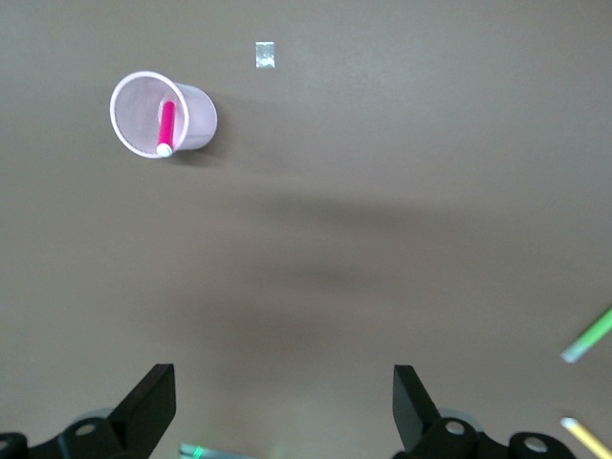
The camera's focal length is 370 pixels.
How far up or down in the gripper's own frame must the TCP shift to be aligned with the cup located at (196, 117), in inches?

up by 6.9 in

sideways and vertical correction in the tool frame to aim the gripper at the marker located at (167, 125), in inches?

left by 6.0 in / up by 6.4 in

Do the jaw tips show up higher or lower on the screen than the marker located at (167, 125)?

lower

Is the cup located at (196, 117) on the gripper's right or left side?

left

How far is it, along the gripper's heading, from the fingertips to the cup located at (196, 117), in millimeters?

285 mm

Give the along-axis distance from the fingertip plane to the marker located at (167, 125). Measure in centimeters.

27.1 cm

